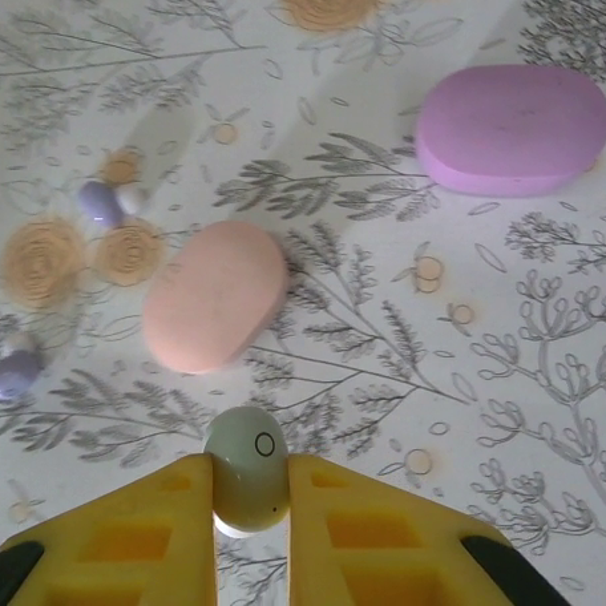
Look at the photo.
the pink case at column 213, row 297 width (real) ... 1.6 inches
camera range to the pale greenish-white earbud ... 3.4 inches
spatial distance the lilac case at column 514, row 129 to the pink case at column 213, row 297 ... 4.5 inches
